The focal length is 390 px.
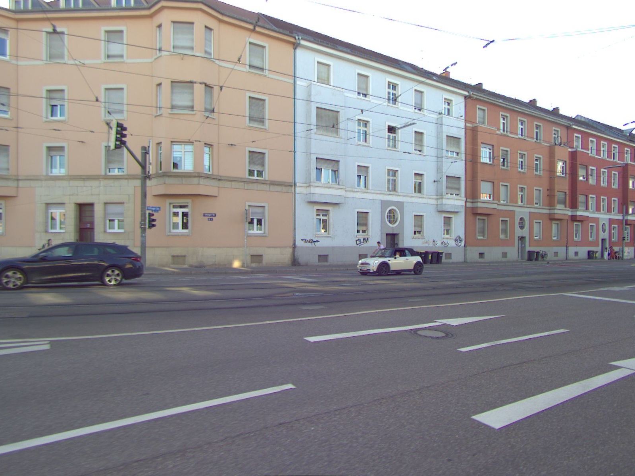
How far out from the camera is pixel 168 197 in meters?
23.2

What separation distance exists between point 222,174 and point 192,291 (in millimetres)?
14399

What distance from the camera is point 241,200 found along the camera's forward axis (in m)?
24.7

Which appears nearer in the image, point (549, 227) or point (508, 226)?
point (508, 226)

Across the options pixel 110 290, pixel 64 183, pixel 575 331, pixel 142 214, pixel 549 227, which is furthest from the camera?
pixel 549 227

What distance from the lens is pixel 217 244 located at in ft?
78.0

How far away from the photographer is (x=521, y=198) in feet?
137

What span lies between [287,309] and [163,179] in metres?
17.2

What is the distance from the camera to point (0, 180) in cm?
2289

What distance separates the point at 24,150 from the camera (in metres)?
23.4

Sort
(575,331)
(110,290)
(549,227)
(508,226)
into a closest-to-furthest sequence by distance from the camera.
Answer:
(575,331) → (110,290) → (508,226) → (549,227)

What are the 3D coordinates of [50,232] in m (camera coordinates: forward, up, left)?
(23.31, 0.30, 16.32)

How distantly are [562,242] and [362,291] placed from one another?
4397cm

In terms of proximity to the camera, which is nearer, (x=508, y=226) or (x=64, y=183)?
(x=64, y=183)

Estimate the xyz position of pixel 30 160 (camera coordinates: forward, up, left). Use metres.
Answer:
(23.42, 4.56, 17.61)

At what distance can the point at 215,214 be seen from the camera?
2372 centimetres

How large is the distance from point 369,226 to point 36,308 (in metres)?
24.9

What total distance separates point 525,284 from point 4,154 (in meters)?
28.7

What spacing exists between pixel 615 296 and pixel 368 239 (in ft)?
64.4

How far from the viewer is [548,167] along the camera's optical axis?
44087mm

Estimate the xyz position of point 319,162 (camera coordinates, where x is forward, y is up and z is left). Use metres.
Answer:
(27.36, 5.10, -0.12)

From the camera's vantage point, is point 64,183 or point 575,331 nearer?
point 575,331

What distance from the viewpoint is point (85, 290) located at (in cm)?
1040
